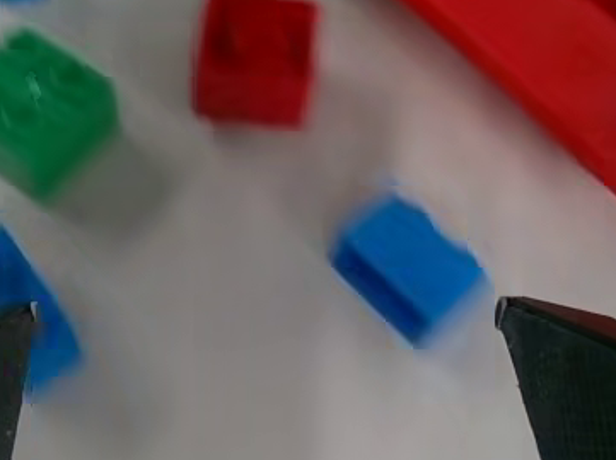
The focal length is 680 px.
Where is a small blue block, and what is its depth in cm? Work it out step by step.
Location: (391, 251)
Opposite edges: (354, 218), (451, 309)
Span in pixels = √((451 - 354)² + (309 - 218)²) = 133 px
True span ≈ 3.2 cm
Depth = focal length · true span / span in pixels = 680 · 3.2 / 133 = 16.4 cm
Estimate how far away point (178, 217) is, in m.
0.184
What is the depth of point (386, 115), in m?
0.208
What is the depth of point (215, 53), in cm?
18.3
